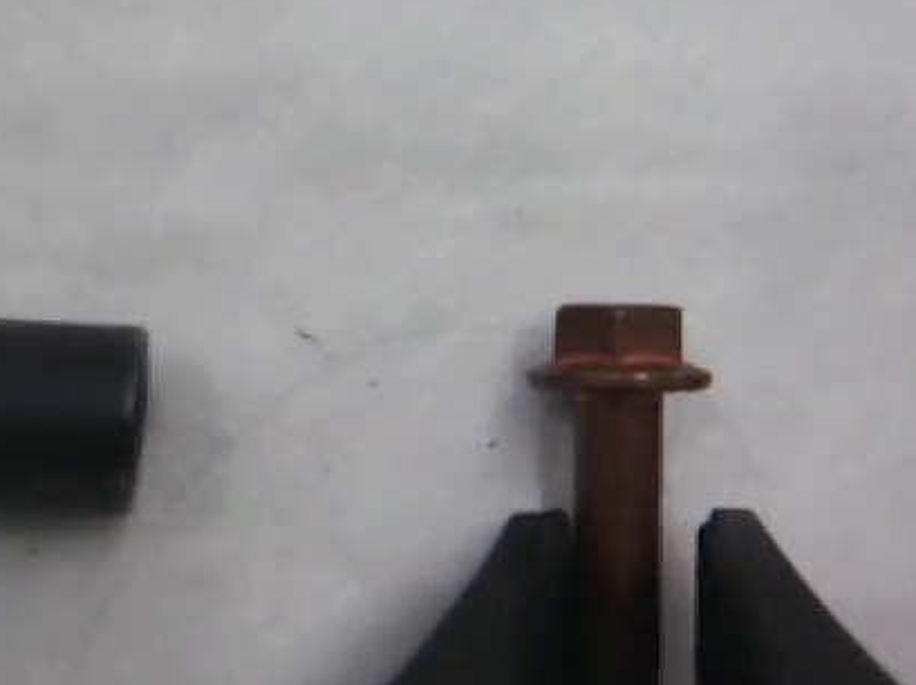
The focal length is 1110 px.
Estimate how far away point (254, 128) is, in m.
0.119
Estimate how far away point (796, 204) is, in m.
0.138
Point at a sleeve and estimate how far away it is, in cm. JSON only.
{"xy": [14, 413], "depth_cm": 9.7}
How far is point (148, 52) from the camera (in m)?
0.116
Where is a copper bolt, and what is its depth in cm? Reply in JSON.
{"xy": [619, 444], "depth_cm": 11.4}
